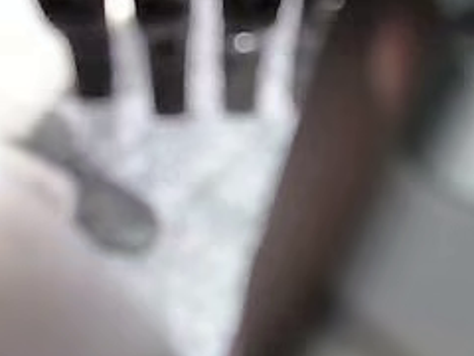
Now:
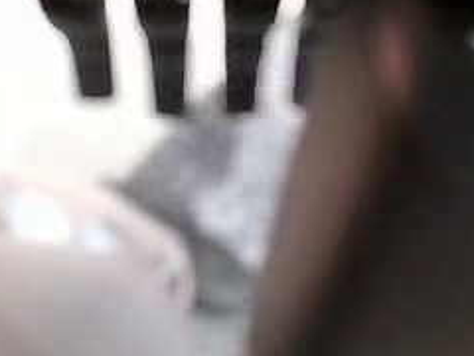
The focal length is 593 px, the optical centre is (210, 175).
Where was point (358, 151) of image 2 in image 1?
on the gripper
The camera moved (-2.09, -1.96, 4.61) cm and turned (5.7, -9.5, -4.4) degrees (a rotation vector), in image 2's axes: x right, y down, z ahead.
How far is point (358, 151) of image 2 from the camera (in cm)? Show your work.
In image 1: it moves with the camera, so can't triangulate
Depth ~ 5.5 cm
